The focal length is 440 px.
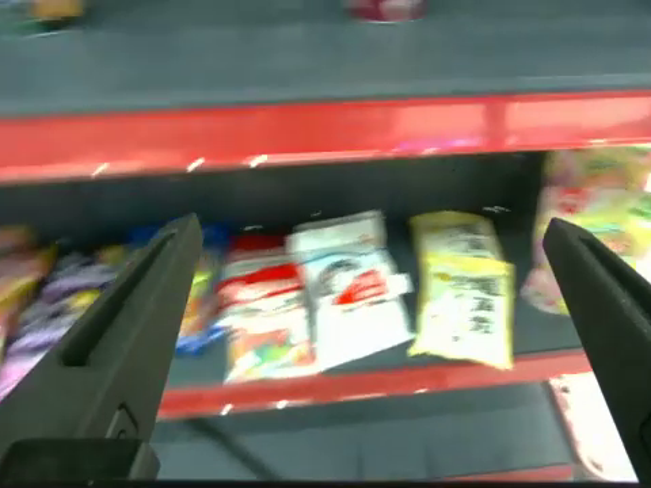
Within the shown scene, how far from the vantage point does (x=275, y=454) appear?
2.951ft

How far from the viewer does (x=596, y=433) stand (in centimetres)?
90.0

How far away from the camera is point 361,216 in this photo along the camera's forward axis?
0.775 meters

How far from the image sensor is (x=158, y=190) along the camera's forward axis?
2.355ft

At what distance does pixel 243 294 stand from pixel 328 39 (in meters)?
0.385

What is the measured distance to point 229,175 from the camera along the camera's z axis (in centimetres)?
70.7

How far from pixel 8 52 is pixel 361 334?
1.604ft

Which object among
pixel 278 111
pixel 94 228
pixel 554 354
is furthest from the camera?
pixel 94 228

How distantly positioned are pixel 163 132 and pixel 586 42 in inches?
13.74

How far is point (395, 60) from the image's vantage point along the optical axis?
352 millimetres

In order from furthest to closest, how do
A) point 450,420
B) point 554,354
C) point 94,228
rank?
point 450,420 > point 94,228 > point 554,354

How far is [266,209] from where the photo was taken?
2.497 ft

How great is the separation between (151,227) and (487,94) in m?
0.607

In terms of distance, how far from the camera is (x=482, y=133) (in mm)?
324

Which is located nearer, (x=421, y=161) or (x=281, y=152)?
(x=281, y=152)

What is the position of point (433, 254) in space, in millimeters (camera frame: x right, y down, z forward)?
(176, 18, 724)

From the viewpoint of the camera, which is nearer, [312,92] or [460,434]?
[312,92]

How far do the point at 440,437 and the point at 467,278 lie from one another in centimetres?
42.2

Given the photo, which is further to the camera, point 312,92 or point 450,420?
point 450,420

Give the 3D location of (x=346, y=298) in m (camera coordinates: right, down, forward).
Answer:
(0.029, 0.080, 0.640)

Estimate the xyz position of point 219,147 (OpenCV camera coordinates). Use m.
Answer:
(-0.076, -0.068, 0.319)

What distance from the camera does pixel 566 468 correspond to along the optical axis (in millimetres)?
874

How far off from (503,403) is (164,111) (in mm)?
928
